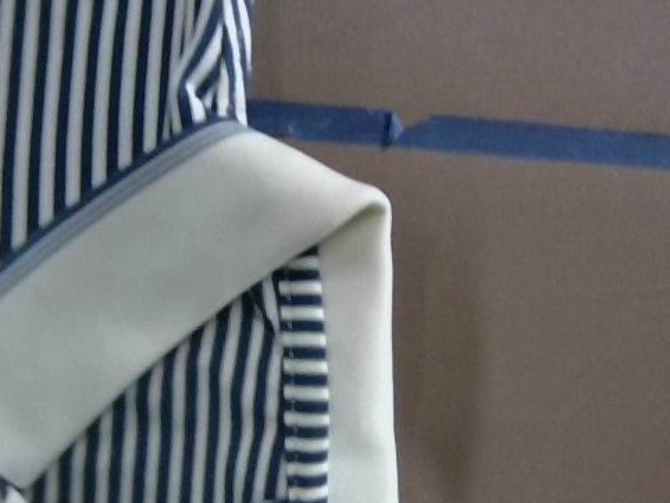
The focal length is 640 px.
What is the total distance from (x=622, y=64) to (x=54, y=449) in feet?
0.60

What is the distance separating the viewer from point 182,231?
156mm

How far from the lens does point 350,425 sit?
17.0 centimetres

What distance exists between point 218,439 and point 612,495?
0.380 ft

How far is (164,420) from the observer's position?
16.6 cm

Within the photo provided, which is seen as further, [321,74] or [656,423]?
[656,423]

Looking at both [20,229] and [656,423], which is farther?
[656,423]

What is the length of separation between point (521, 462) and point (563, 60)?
0.11 m

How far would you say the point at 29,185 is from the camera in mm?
158

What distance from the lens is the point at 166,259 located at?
0.515 ft

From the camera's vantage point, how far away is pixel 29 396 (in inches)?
6.14

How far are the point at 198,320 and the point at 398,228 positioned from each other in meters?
0.06

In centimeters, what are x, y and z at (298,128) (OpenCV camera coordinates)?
(-1.0, -3.2, 16.9)

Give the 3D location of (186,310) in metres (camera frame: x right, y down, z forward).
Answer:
(-0.037, 0.015, 0.161)

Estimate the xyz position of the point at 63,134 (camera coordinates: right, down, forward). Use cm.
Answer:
(-6.7, -2.9, 15.8)

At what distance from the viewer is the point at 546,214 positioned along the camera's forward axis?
0.18 m

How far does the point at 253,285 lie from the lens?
164mm

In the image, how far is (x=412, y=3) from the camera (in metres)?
0.17

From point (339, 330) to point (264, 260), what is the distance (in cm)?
2.7

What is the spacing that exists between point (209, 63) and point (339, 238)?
5.4 cm

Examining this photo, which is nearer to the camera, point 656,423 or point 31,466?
point 31,466
